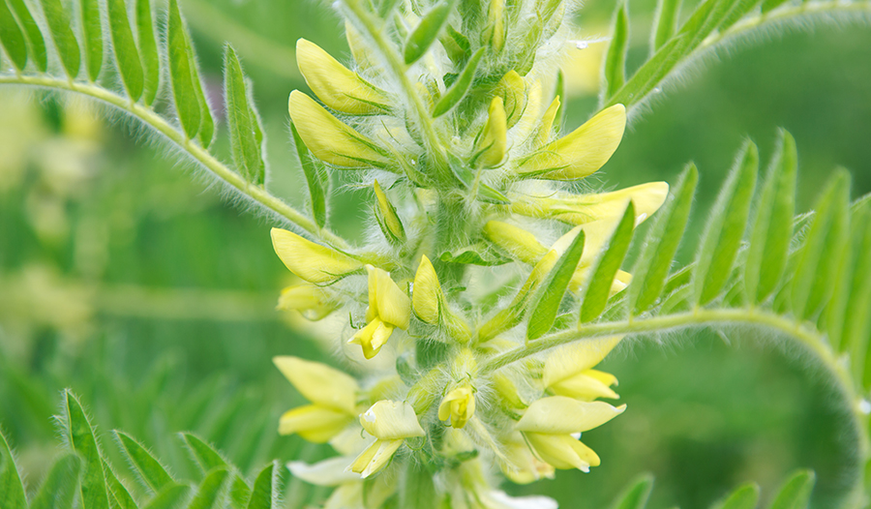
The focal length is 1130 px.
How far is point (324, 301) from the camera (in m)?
0.220
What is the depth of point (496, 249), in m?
0.210
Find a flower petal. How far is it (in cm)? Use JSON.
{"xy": [312, 257], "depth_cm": 20.4}
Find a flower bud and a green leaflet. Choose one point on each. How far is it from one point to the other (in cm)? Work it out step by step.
Flower bud: pixel (578, 149), depth ≈ 20.0 cm
Green leaflet: pixel (771, 224), depth ≈ 18.8 cm
Offset in the image plane ≈ 3.4 cm
Depth offset = 20.0 − 18.8 = 1.2 cm
Distance = √(offset in the image plane² + depth offset²) = √(3.4² + 1.2²) = 3.6 cm
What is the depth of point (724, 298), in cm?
19.7
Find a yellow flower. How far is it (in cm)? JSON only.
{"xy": [597, 205], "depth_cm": 20.7}
